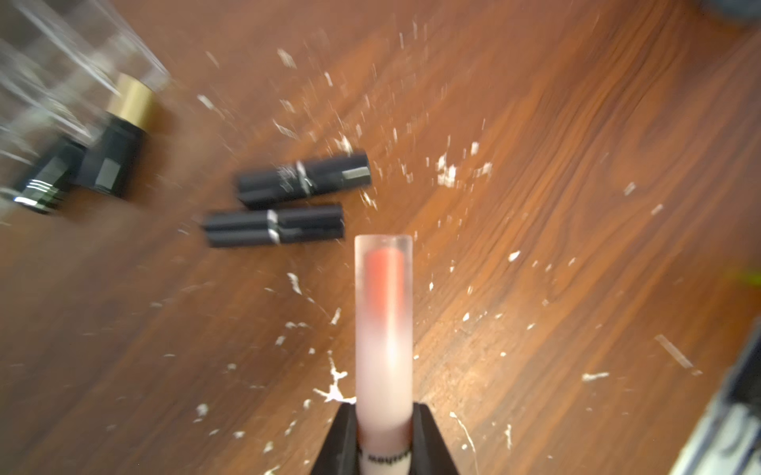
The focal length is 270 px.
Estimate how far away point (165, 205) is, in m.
0.162
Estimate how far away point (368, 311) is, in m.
0.083
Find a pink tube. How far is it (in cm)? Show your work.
Pixel: (381, 253)
Opposite edges: (356, 355), (412, 354)
Apparent size = √((412 − 356)² + (355 − 354)²) = 56 px
Real size ≈ 1.8 cm
Depth = focal length × real size / apparent size = 270 × 1.8 / 56 = 8.7 cm
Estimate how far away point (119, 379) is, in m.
0.150
